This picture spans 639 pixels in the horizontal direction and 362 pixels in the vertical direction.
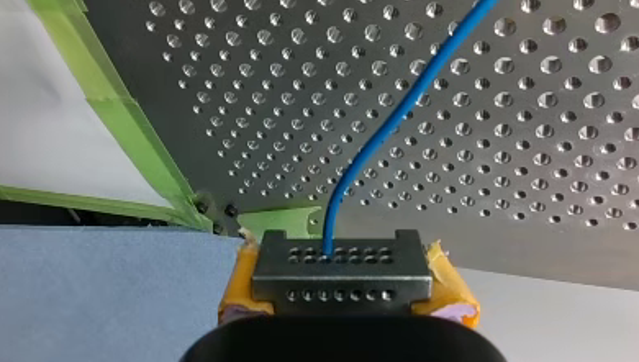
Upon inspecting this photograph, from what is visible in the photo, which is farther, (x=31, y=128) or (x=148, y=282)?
(x=148, y=282)

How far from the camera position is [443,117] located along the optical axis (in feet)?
0.888

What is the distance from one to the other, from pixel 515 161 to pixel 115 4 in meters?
0.241

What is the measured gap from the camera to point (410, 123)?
279 mm

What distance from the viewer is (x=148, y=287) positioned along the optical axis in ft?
1.778

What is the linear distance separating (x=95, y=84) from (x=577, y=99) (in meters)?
0.300

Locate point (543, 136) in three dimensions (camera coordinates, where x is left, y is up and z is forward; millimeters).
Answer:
(-117, 23, 256)

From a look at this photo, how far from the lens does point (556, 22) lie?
21.2 cm

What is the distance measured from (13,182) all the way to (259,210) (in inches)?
11.52

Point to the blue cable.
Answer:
(392, 123)

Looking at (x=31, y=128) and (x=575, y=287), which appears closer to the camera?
(x=575, y=287)

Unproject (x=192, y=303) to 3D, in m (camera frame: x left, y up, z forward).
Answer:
(0.140, -0.135, 0.544)

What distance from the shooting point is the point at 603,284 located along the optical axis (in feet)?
1.078

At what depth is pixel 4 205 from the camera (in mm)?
572

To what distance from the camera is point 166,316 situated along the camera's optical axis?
0.573 m

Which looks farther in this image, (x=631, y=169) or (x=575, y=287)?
(x=575, y=287)

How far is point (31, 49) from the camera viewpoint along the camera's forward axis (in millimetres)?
342

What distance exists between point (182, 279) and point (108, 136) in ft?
0.616
